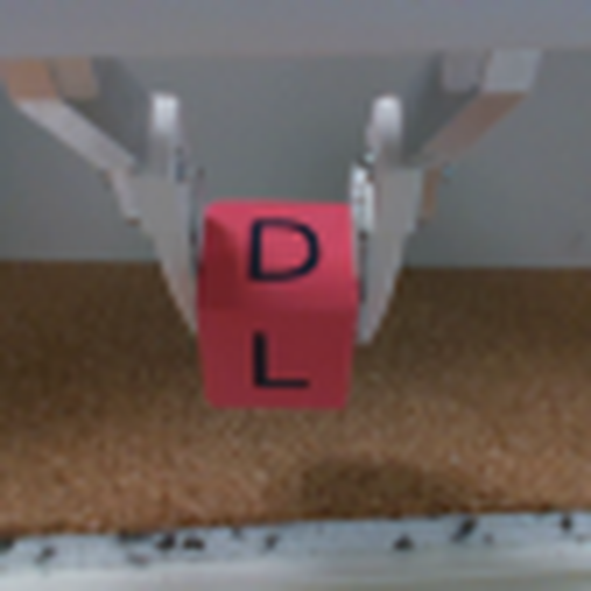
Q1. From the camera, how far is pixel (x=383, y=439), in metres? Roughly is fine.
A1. 0.25 metres

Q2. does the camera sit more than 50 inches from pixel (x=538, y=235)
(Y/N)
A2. N

